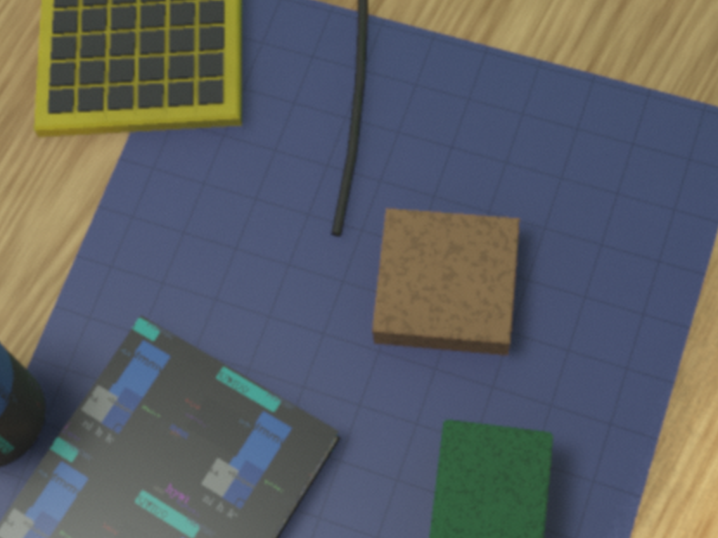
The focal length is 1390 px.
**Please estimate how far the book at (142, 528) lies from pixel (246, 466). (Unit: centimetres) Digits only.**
6.7

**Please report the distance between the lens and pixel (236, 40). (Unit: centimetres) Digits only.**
87.5

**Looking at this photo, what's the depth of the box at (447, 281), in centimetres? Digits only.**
79.9

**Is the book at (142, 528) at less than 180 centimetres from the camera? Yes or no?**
yes

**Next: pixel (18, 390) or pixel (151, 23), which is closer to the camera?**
pixel (18, 390)

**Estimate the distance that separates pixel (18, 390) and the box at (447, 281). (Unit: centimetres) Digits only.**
24.8

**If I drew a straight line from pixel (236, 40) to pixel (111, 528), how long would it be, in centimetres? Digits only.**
31.4

